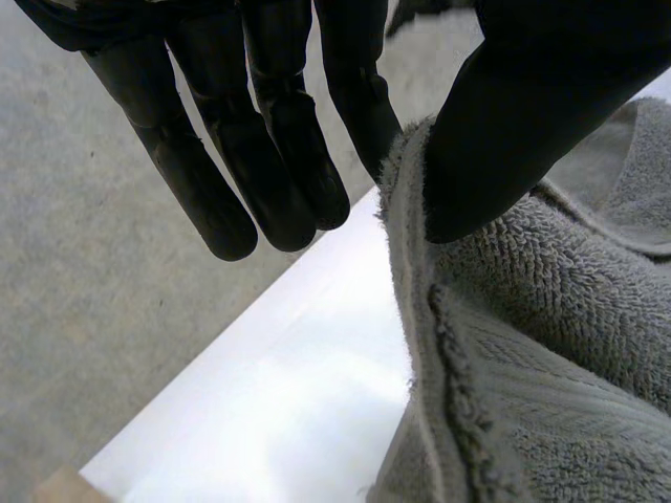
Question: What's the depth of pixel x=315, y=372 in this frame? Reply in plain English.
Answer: The range from the camera to pixel x=315, y=372 is 465 millimetres.

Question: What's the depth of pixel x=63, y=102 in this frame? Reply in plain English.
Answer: The range from the camera to pixel x=63, y=102 is 535 millimetres.

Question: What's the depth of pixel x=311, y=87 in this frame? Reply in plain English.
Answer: The range from the camera to pixel x=311, y=87 is 721 millimetres.

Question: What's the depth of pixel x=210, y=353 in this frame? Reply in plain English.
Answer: The range from the camera to pixel x=210, y=353 is 627 millimetres.

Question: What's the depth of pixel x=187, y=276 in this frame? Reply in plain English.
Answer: The range from the camera to pixel x=187, y=276 is 631 millimetres.

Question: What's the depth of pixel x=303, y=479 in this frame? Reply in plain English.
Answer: The range from the camera to pixel x=303, y=479 is 359 millimetres.

